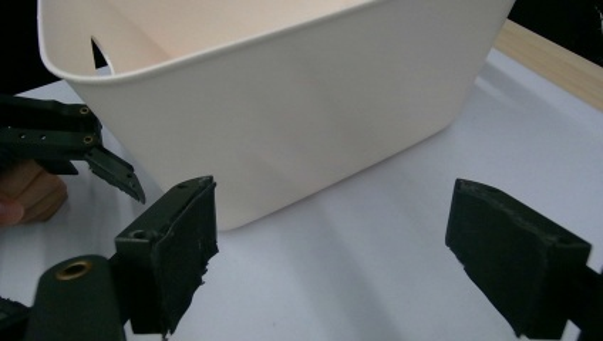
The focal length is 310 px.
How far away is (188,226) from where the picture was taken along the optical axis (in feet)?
0.25

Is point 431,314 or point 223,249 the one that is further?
point 223,249

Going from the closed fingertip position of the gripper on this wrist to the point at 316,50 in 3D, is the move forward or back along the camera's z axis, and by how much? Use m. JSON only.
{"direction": "forward", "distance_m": 0.019}

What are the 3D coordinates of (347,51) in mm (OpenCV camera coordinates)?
(21, -54, 141)

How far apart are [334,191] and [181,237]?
182 mm

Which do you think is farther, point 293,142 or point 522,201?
point 522,201

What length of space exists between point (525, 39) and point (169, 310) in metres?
0.49

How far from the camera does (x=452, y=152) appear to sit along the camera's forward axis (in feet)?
0.85

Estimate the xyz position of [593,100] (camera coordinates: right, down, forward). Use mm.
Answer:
(301, -72, 316)

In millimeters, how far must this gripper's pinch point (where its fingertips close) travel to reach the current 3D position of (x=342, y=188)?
138

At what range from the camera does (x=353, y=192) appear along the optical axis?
0.803 ft

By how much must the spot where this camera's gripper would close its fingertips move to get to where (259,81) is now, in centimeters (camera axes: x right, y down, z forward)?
(-2.7, -4.4, 2.0)

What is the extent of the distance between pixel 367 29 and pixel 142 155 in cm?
11.9

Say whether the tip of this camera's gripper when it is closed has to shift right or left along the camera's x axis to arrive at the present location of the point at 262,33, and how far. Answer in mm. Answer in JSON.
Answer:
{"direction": "left", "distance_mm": 23}

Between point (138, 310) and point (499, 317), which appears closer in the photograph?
point (138, 310)

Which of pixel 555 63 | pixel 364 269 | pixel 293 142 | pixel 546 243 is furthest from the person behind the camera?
pixel 555 63

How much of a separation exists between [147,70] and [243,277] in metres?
0.15

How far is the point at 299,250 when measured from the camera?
0.22 metres

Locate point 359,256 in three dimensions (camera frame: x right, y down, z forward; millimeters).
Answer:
(40, 60, 215)

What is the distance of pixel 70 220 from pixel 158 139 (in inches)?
6.85

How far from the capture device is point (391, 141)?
230mm

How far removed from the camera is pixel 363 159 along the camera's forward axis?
23.1 cm

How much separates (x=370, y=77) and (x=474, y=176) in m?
0.14

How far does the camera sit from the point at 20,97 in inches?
7.38

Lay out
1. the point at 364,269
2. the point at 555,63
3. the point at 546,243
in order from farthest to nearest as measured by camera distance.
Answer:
the point at 555,63 > the point at 364,269 > the point at 546,243

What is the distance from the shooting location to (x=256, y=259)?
219 millimetres

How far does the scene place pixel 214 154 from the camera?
15.8cm
